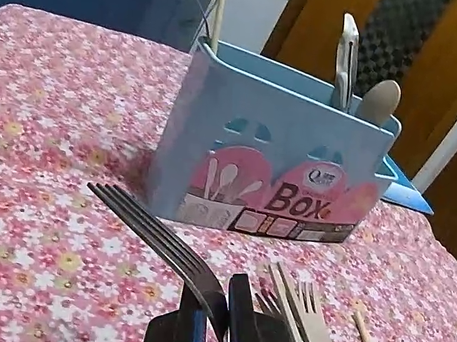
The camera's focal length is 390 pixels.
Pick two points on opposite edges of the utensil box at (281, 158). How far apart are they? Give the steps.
Physical size: about 13.1 cm
Opposite edges: (253, 234), (311, 77)
Size in the image = sqrt((311 - 253)^2 + (234 - 77)^2) = 167 px
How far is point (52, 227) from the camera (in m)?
0.207
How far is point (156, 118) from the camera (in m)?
0.352
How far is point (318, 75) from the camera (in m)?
1.461
